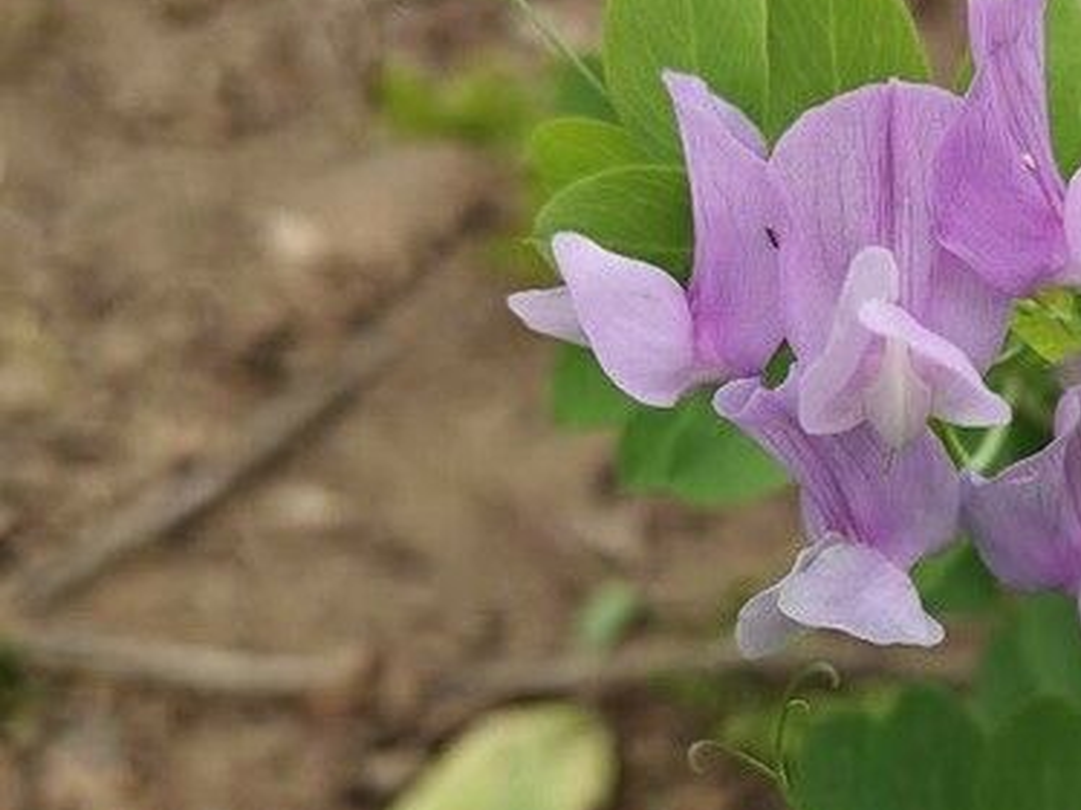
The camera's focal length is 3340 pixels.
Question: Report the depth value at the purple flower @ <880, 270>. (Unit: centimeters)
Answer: In this image, the depth of the purple flower @ <880, 270> is roughly 22.4 cm.

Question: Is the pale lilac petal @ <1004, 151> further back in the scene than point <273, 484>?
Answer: no

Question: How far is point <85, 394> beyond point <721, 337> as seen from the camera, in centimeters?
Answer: The front-to-back separation from point <721, 337> back to point <85, 394> is 19.7 cm.

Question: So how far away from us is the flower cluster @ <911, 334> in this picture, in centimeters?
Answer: The distance between the lens and the flower cluster @ <911, 334> is 22.4 cm.

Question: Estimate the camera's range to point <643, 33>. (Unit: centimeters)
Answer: Relative to the camera, point <643, 33> sits at a depth of 25.2 cm.

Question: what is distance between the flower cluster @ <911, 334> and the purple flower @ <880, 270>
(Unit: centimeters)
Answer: The distance of the flower cluster @ <911, 334> from the purple flower @ <880, 270> is about 0.5 cm.

